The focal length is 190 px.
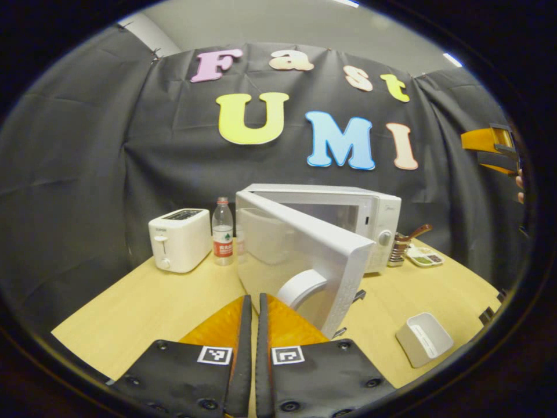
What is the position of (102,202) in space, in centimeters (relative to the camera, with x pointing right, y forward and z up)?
(-77.6, 54.6, 4.0)

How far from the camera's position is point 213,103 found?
73.8 centimetres

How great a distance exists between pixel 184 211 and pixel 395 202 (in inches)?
26.98

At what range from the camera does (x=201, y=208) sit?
2.638 feet

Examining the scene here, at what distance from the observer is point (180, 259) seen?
463mm

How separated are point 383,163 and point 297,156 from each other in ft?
1.583

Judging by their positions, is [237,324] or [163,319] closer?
[237,324]

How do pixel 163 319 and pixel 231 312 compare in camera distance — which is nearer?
pixel 231 312

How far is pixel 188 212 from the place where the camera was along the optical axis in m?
0.596

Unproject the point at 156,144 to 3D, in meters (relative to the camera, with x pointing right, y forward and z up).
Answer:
(-0.590, 0.717, 0.371)

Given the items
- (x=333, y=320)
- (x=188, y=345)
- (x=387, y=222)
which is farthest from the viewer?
(x=387, y=222)

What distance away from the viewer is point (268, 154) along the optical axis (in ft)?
2.654

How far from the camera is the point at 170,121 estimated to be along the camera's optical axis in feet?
2.345

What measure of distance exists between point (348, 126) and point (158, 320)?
1.126m

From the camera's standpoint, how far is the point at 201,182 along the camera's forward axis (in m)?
0.784

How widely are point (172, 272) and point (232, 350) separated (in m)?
0.537

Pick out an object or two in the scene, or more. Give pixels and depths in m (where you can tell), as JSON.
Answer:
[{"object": "curved white handle", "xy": [299, 287], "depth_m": 0.134}, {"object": "water bottle", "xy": [222, 229]}, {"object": "white microwave", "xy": [379, 215], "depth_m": 0.457}, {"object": "wooden table", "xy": [147, 302], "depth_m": 0.312}, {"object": "white toaster", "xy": [178, 238], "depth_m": 0.453}, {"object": "white container", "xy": [422, 339]}]

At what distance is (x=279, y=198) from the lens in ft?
1.468
